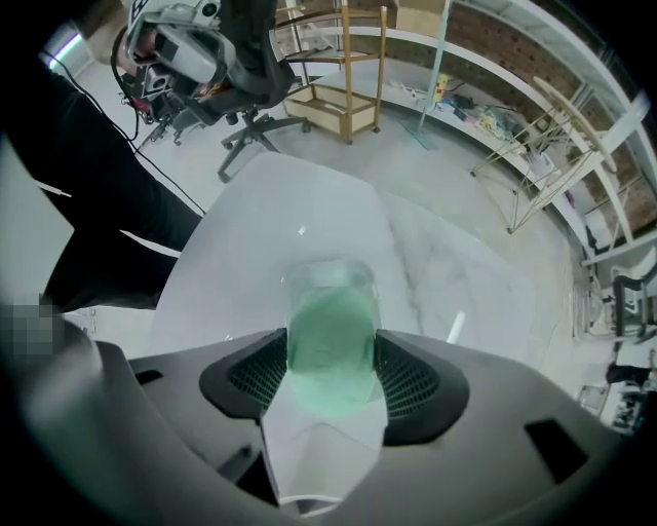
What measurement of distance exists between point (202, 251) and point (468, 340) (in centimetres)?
34.5

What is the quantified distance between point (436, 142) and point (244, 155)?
51.33 inches

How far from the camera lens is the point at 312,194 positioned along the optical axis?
18.6 centimetres

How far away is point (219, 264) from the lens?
17.1cm

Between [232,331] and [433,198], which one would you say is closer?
[232,331]

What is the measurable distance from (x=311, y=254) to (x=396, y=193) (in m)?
0.680

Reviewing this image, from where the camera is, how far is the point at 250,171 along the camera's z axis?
21.3 centimetres

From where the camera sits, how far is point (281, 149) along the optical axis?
84.3 cm

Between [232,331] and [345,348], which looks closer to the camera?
[345,348]

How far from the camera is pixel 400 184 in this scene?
0.694 meters

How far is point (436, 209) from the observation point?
637 millimetres

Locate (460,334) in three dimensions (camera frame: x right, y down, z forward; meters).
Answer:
(0.134, 0.080, 0.126)

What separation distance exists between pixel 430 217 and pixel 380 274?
0.096m

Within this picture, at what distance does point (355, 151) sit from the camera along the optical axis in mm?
784

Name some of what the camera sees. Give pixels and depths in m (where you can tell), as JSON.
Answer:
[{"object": "clear soap dish", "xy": [329, 279]}, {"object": "white marble table", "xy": [268, 225], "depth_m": 0.179}]

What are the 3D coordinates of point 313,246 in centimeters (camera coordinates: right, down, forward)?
(-2.1, -1.3, 16.7)

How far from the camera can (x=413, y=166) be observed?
0.725 meters
